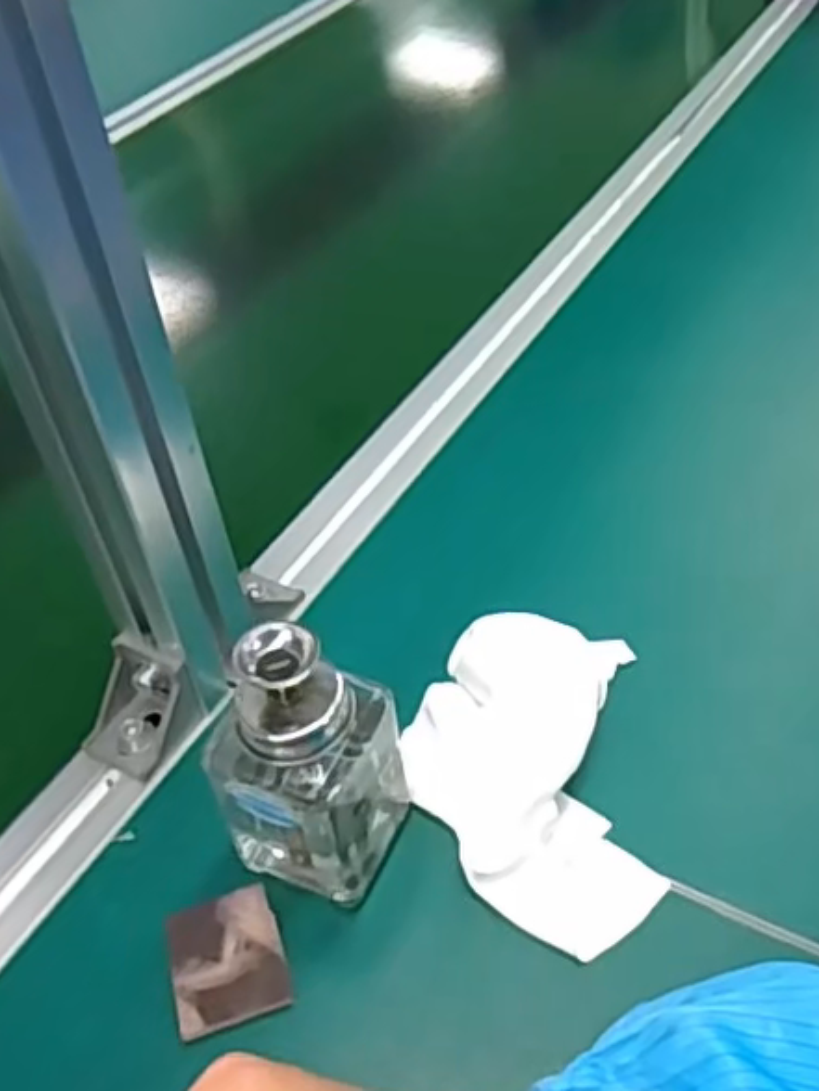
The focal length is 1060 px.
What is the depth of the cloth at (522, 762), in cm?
42.6
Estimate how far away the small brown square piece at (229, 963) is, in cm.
38.5
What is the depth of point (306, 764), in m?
0.354
